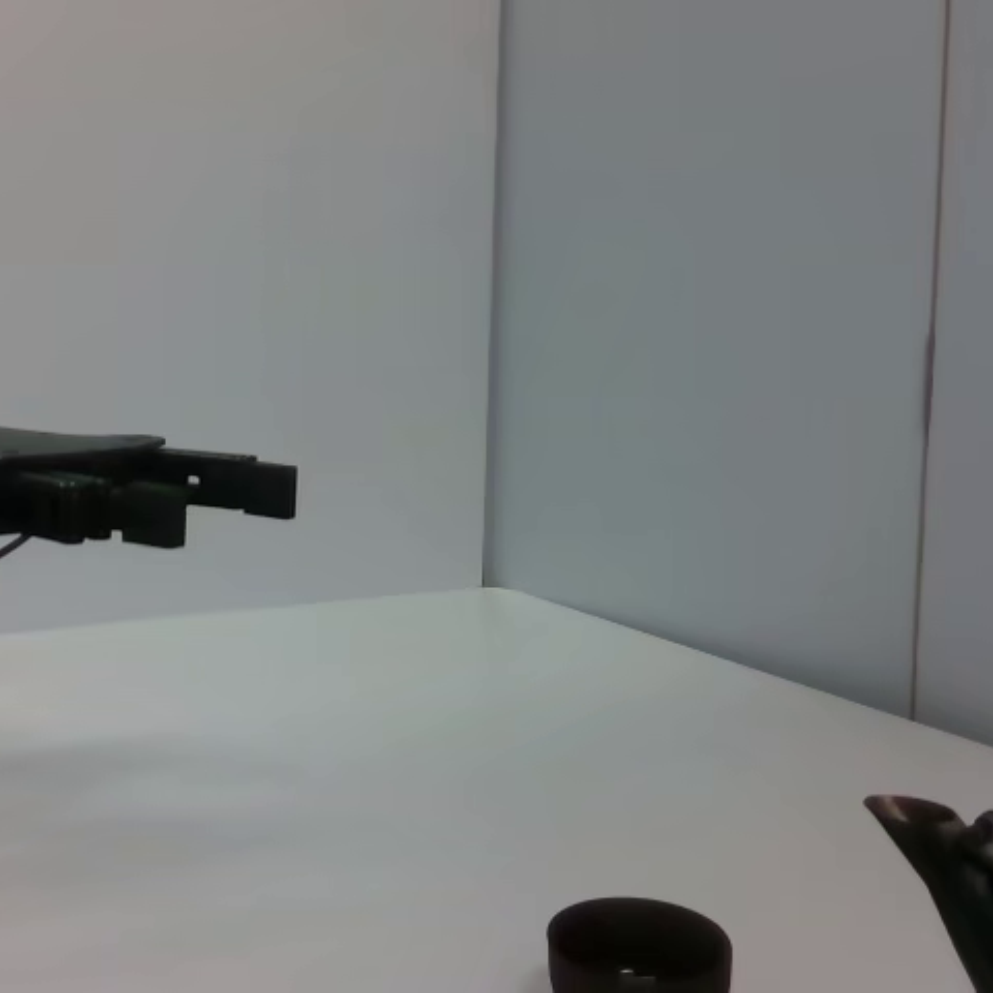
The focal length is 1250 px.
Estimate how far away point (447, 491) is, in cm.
96.1
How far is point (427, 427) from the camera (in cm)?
94.3
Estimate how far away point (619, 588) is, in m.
0.867
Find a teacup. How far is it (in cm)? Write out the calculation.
Position in the image: (638, 948)
Opposite edges: (549, 945), (731, 945)
Apparent size = 731 - 549 = 182 px
Real size: about 5.0 cm
Depth = focal length * real size / apparent size = 1250 * 5.0 / 182 = 34.3 cm
